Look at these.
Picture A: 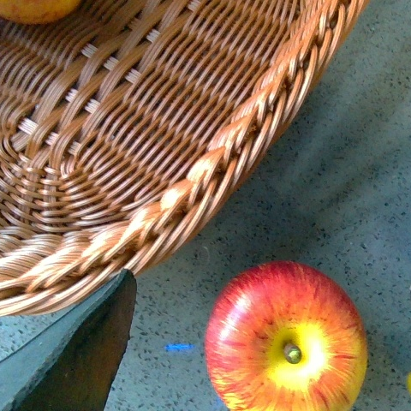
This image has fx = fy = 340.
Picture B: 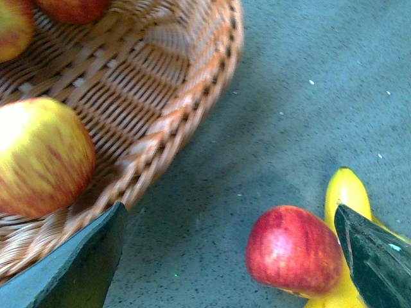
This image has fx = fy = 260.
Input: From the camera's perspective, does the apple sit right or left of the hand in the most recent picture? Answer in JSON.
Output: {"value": "left"}
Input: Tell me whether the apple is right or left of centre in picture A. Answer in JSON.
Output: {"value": "right"}
